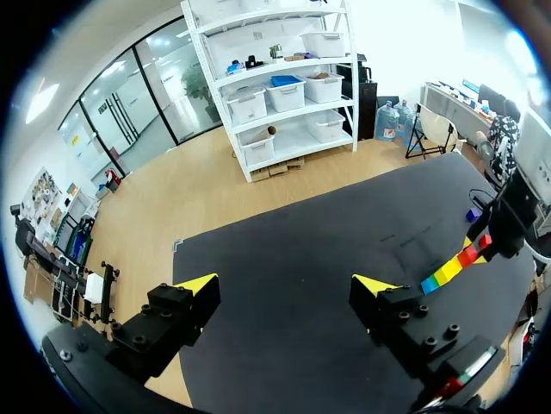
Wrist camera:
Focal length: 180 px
Question: What's the straight distance from the point at (178, 149) over to the point at (355, 203)? Report lengths in metres. Leave out the unit.
Answer: 2.95

Question: How far away does the point at (409, 107) sit from the point where this was shot? Report lengths in metres. Leave out the unit.
Answer: 1.49

Question: From the camera, how far is the point at (133, 196)? Report lengths in metres. Leave out the unit.
Answer: 1.97

Question: Of the point at (285, 115) and the point at (386, 256), which sits deeper in the scene?
Answer: point at (285, 115)

Question: Find the depth of the point at (216, 90). Report lengths in metres. Leave out the unit.
Answer: 0.99

Question: Less than 1.3 m from the camera: is that where the point at (178, 149) is?
Answer: no

Question: How far from the camera would you say the point at (355, 203) is? Report lengths in metres. Leave out the unit.
Answer: 0.44

Question: need distance the point at (133, 196) to the point at (285, 115)
Report lengths in metres. Leave out the unit.
Answer: 2.37

